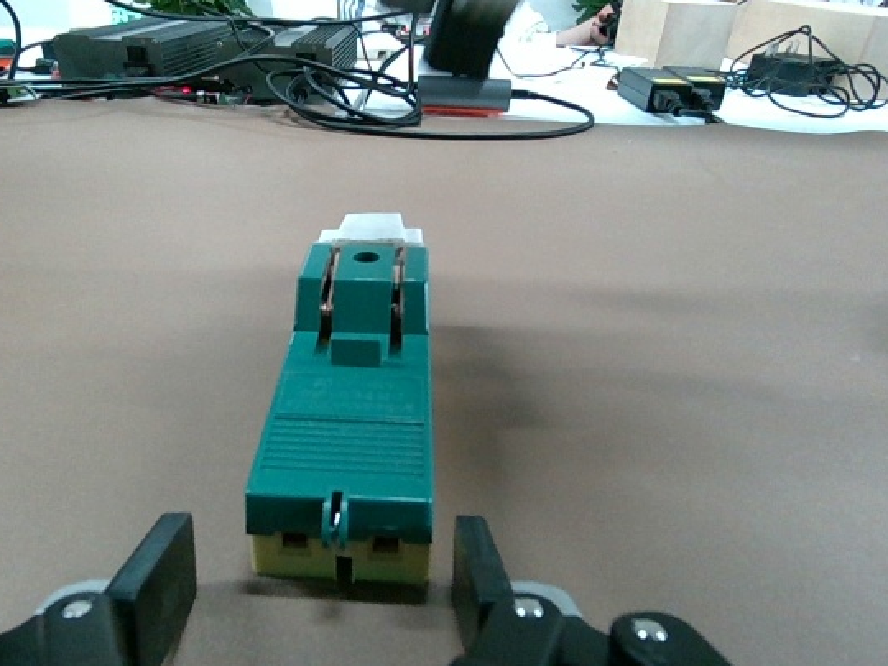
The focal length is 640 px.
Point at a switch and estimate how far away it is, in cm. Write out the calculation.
Location: (347, 428)
Opposite edges: (272, 400), (431, 400)
Apparent size = 431 - 272 = 159 px
Real size ≈ 4.3 cm
Depth = focal length × real size / apparent size = 640 × 4.3 / 159 = 17.3 cm
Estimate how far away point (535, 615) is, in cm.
11.0
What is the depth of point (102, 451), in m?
0.196
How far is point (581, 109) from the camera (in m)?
0.615
